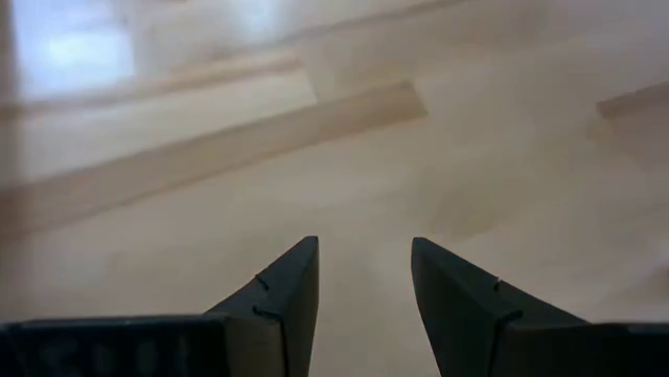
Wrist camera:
Question: Camera-to-spot at (74, 73) range?
Answer: 6.6 inches.

Question: What's the distance from my viewpoint to the spot at (384, 356)?
Answer: 5.4 inches.

Question: How distant is the spot at (384, 356) from the spot at (74, 73)?
Answer: 7.8 inches.

Question: Estimate how far from the lens the spot at (432, 135) is.
Answer: 6.9 inches.

Question: From where the camera is, is the spot at (110, 56) the more distant one compared to the spot at (285, 340)? Write 1 for yes and 0 for no.
Answer: 1

Question: Give me the range from the camera to the spot at (389, 79).
Answer: 7.3 inches.

Question: What distance separates the spot at (290, 152) from the camera?
Answer: 6.5 inches.

